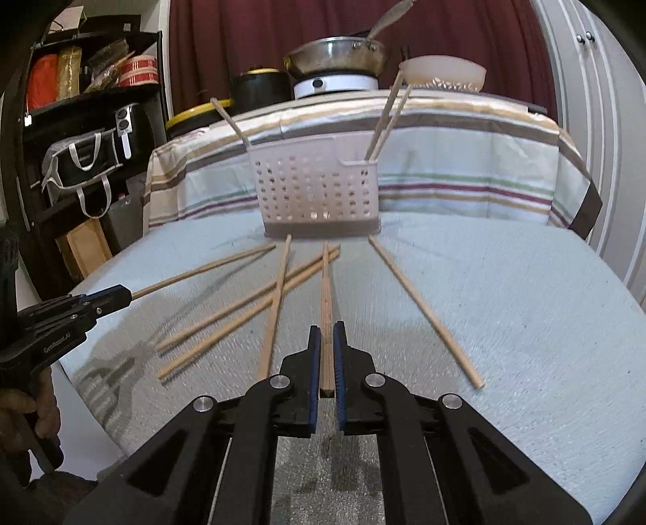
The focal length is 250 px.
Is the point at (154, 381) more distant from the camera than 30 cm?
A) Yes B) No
B)
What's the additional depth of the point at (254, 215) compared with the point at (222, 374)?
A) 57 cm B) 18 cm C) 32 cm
C)
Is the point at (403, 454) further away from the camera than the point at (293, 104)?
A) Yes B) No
B)
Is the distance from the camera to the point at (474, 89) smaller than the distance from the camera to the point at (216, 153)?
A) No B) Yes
B)
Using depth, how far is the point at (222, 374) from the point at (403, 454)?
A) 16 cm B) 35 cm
A)
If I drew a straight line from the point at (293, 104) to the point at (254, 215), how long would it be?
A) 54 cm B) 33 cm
B)
